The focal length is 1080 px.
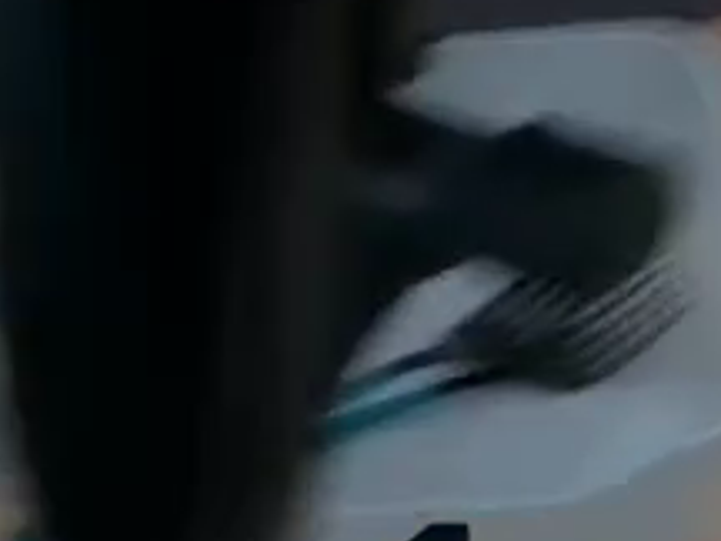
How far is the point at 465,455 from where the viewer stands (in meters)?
0.311

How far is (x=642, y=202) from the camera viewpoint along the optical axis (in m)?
0.198

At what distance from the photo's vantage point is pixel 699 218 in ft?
1.173

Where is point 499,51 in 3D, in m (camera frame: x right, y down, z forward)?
(0.048, -0.073, 0.371)

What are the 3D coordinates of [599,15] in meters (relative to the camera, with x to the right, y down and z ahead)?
(0.093, -0.098, 0.419)

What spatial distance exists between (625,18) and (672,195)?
22.7 cm

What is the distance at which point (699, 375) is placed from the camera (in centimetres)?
31.5

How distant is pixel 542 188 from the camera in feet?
0.618

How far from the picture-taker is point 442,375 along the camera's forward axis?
330 mm

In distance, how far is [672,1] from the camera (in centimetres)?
42.0

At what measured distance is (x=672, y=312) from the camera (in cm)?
33.2

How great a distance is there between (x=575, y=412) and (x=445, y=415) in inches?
1.53

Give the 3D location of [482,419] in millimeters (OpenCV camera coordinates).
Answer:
(37, 44, 319)

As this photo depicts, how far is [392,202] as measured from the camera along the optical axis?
197 millimetres
